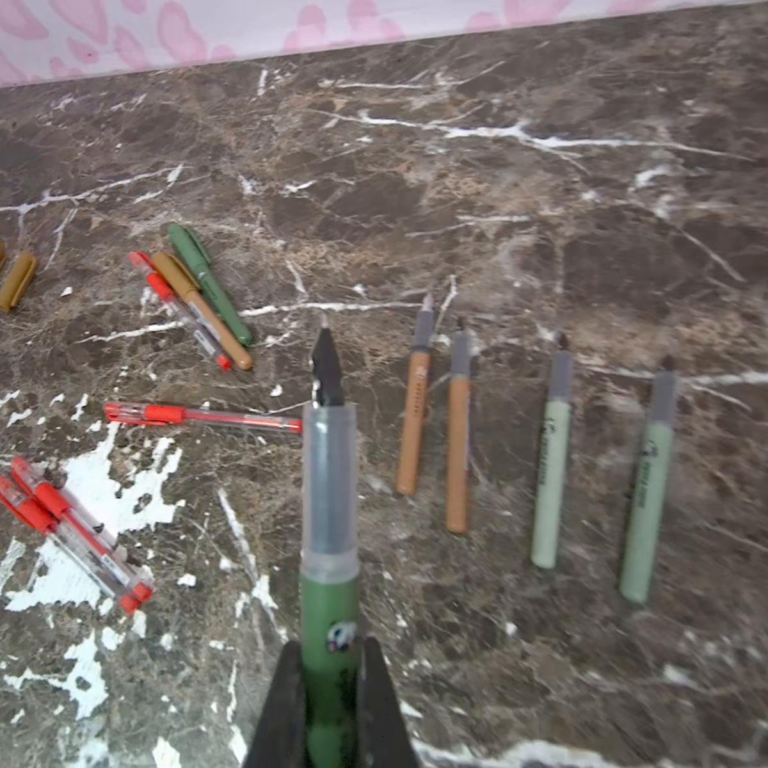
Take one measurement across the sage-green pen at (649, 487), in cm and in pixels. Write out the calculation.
Actual size ≈ 12.5 cm
Edges: (631, 601), (671, 358)
Size in the image = √((671 - 631)² + (601 - 358)²) = 246 px
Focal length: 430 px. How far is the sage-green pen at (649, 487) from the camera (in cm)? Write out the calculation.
Distance from the camera = focal length × actual size / size in the image = 430 × 12.5 / 246 = 21.8 cm
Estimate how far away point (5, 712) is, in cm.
25.0
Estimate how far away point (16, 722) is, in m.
0.246
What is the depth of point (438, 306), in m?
0.288
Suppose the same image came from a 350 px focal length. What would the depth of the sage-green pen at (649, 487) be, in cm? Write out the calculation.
Distance from the camera = focal length × actual size / size in the image = 350 × 12.5 / 246 = 17.8 cm
